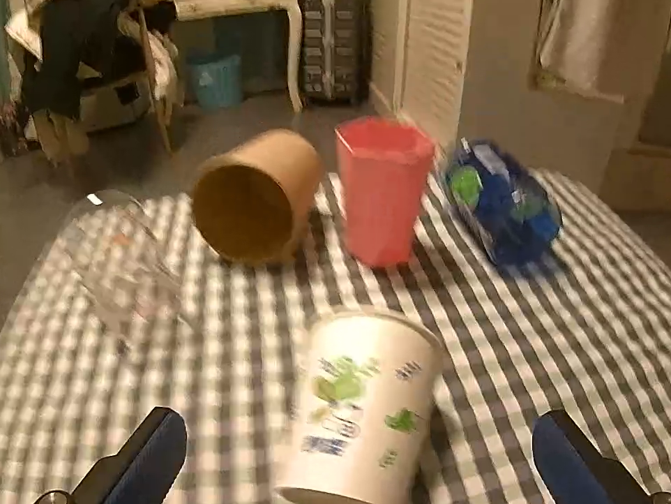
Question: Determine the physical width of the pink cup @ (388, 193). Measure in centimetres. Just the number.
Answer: 5.5

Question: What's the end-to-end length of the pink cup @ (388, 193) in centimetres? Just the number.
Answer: 10.8

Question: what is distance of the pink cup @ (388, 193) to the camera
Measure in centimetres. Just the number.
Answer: 27.2

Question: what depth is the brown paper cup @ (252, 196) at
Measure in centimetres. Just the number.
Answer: 34.9

